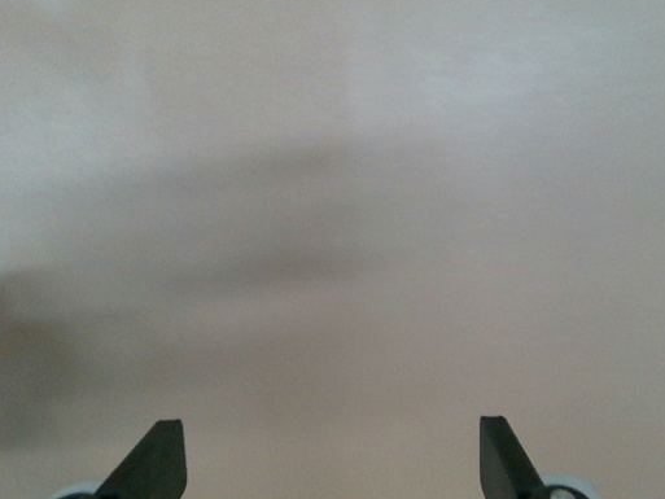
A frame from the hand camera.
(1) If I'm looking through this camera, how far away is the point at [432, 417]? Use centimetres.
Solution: Depth: 60.2 centimetres.
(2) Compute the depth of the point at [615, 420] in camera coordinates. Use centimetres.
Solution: I'd estimate 57.5 centimetres.
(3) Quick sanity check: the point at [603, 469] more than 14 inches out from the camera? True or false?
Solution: True.
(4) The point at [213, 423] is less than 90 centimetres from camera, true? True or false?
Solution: True.
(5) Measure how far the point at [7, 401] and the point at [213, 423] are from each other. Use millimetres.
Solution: 268 millimetres or so.
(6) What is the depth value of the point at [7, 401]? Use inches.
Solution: It's roughly 26.2 inches from the lens.
